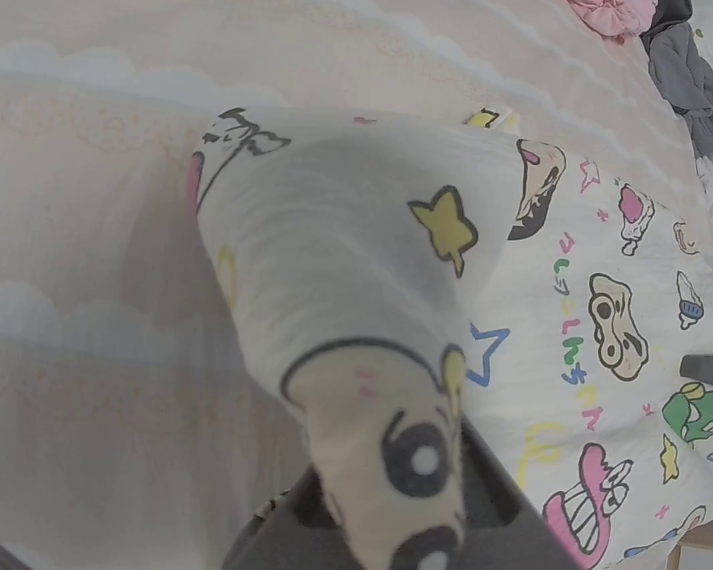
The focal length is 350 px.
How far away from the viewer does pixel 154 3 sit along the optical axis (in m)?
0.096

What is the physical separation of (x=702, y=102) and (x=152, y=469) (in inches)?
29.06

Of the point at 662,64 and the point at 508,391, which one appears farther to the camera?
the point at 662,64

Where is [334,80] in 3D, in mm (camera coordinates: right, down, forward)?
(-11, -81, 124)

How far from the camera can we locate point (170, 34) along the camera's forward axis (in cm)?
9.9

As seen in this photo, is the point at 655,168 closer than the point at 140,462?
No

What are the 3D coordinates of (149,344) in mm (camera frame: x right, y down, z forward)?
(-57, 18, 91)

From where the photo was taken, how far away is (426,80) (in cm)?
14.4

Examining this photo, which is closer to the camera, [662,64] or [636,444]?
[636,444]

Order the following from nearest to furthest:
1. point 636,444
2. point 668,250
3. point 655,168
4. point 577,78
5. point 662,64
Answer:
point 636,444, point 668,250, point 577,78, point 655,168, point 662,64

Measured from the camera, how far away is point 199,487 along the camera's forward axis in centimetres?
9.1

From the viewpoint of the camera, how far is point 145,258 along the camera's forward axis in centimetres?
9.2

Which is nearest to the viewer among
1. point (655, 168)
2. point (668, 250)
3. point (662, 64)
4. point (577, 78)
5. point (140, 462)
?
point (140, 462)

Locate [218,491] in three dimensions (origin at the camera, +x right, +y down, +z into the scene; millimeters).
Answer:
(-41, 60, 93)

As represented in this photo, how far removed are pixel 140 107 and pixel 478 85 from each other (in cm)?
16.2

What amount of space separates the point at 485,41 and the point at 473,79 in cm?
4.5

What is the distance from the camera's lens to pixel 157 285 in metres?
0.093

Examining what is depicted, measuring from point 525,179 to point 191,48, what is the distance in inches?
5.00

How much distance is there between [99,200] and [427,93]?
0.139 meters

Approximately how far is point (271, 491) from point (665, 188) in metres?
0.413

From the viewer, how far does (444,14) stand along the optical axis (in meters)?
0.159

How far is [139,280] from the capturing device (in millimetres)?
91

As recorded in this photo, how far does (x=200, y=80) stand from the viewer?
0.103 meters
